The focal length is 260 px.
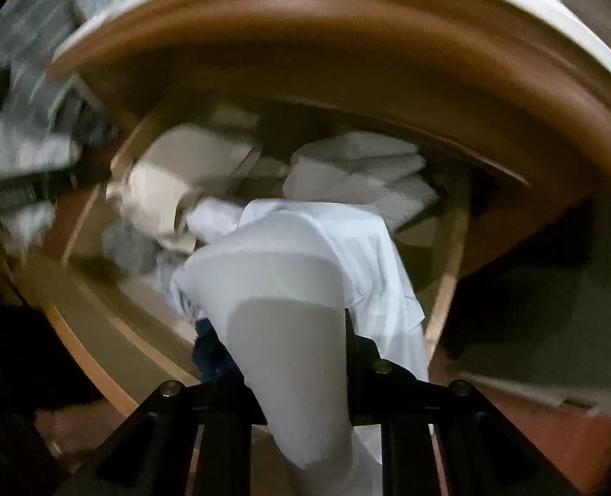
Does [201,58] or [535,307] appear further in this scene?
[535,307]

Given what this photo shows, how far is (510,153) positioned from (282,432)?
0.15 meters

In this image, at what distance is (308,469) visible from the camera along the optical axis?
2.38 inches

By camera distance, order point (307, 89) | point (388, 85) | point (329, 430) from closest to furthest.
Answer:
point (329, 430) → point (388, 85) → point (307, 89)

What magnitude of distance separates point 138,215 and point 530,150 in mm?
319

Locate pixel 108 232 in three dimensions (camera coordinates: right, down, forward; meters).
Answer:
(-0.256, -0.020, 0.275)

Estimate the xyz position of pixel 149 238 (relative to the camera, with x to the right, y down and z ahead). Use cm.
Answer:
(-18.0, -1.1, 26.9)

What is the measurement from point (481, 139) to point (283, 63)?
10.4 centimetres

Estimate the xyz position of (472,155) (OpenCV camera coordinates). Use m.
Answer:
(0.087, -0.049, 0.114)

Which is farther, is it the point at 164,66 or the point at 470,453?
the point at 164,66

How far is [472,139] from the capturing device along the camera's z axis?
10.2 centimetres

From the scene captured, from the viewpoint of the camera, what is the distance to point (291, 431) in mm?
64

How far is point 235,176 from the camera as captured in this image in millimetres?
280

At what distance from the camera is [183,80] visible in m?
0.15

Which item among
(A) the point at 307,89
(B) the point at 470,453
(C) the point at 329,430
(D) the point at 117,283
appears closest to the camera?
(B) the point at 470,453

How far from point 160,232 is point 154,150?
0.09 m

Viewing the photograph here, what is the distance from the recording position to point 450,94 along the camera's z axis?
3.30 inches

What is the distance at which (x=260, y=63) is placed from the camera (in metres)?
0.11

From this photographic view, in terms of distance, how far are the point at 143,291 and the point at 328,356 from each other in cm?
27.1

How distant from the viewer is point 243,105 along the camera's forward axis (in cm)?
31.4

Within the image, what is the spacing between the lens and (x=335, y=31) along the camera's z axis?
0.197 feet

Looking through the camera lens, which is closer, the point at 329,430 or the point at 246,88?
the point at 329,430

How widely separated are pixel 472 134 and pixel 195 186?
23.6 cm
